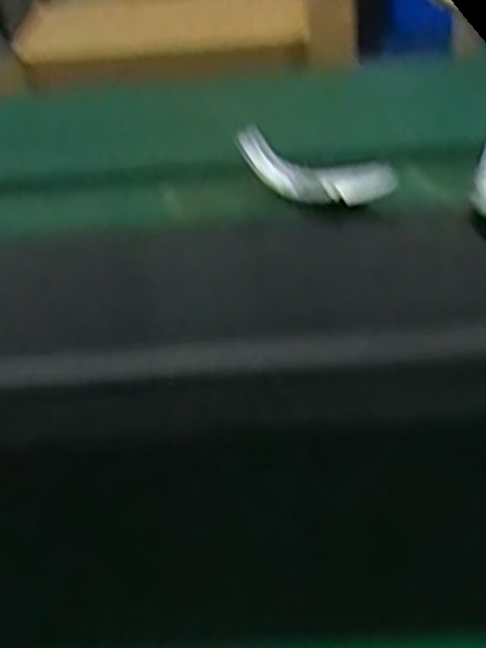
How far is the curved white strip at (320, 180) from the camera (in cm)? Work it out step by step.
Opposite edges: (235, 142), (396, 189)
Real span ≈ 18.4 cm
Apparent span = √((396 − 235)² + (189 − 142)²) = 168 px
Focal length ≈ 880 px
Depth = focal length × real span / apparent span = 880 × 18.4 / 168 = 96.4 cm
